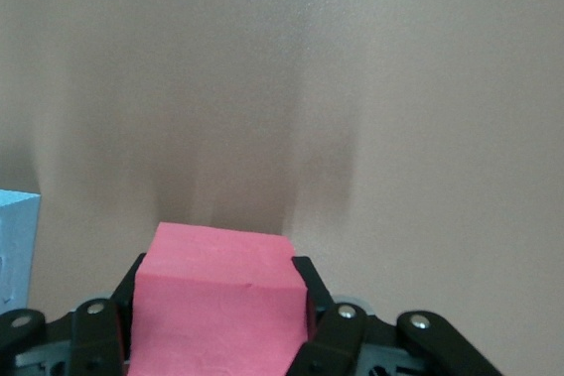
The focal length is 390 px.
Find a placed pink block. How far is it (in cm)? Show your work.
Location: (220, 294)
Opposite edges: (134, 298), (304, 311)
Span in the image = √((304 − 134)² + (311 − 298)²) = 170 px
Physical span ≈ 5.3 cm
Depth = focal length × physical span / span in the image = 390 × 5.3 / 170 = 12.2 cm
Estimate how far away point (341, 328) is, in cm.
10.5
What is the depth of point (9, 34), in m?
0.19
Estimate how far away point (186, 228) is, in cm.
16.8
